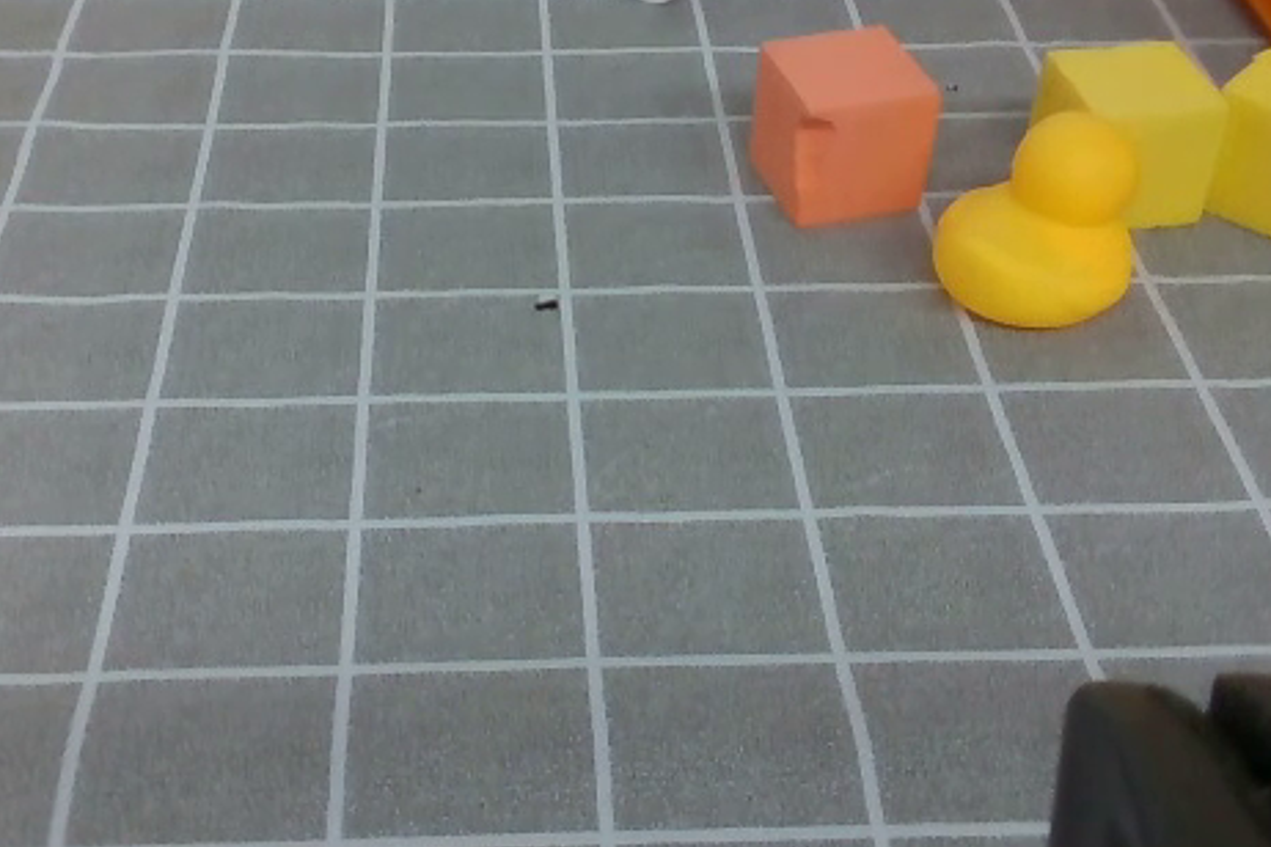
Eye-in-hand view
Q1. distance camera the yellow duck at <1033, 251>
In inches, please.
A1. approx. 15.8 inches

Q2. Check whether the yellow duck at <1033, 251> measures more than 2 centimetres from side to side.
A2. yes

